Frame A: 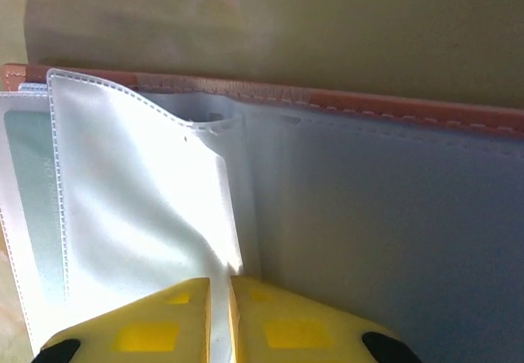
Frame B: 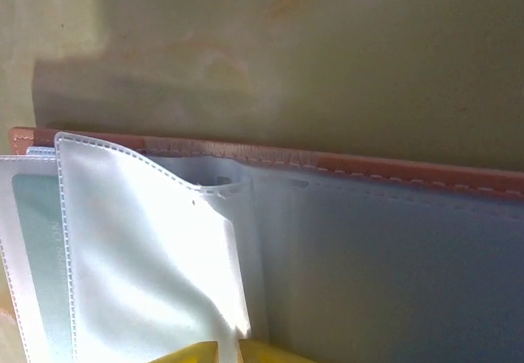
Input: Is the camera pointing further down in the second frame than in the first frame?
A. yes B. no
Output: B. no
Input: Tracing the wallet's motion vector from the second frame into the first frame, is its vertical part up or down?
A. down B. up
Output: B. up
